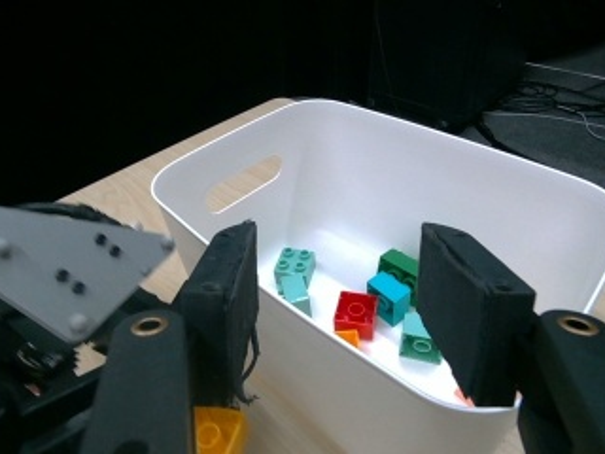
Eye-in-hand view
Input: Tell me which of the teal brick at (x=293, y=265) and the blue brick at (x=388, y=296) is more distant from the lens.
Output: teal brick
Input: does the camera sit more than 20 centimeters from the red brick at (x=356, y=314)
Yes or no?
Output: Yes.
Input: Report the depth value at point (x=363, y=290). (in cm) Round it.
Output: 38
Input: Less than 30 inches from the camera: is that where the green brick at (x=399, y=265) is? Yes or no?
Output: Yes.
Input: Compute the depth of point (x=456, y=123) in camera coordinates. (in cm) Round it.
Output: 176
